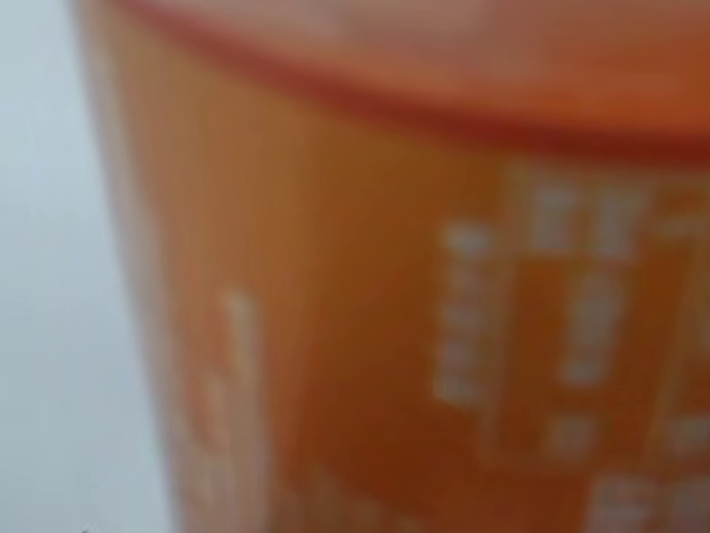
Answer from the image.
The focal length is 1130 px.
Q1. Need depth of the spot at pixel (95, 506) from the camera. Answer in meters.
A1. 0.197

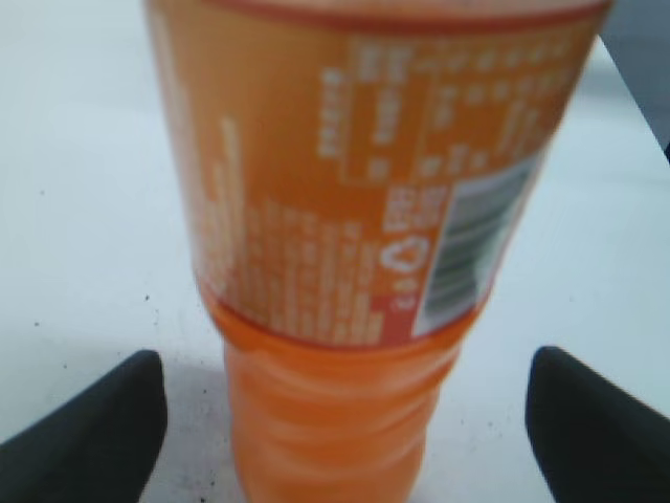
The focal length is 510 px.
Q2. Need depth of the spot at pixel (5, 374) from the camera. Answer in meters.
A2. 0.164

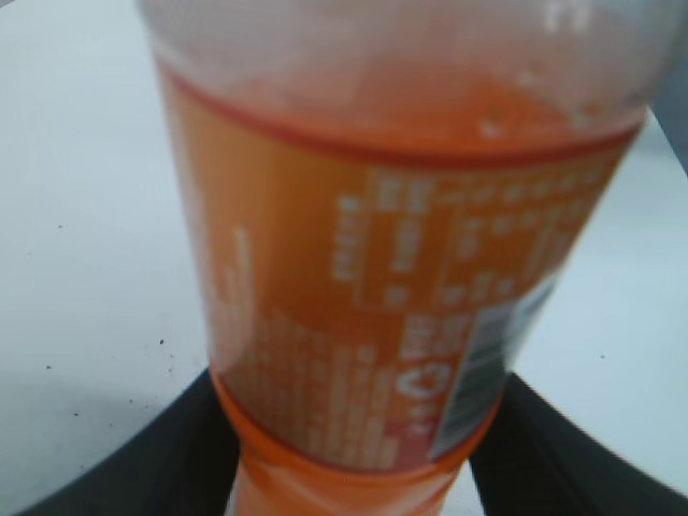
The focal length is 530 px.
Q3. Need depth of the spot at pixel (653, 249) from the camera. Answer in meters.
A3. 0.247

